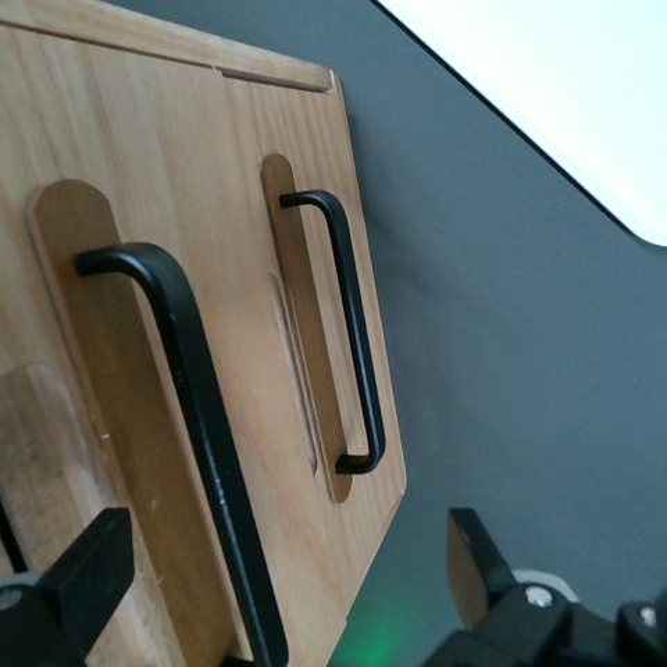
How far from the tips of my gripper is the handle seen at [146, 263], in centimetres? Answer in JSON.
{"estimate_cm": 8.2}

